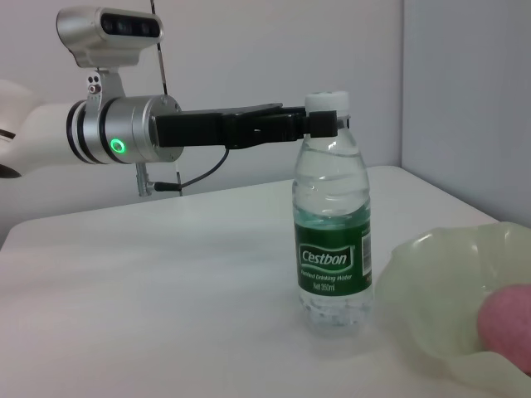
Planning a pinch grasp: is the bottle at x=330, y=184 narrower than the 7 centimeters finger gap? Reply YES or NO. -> YES.
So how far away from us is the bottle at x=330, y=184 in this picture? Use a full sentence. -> From the viewpoint of this photo, the bottle at x=330, y=184 is 34.7 centimeters away.
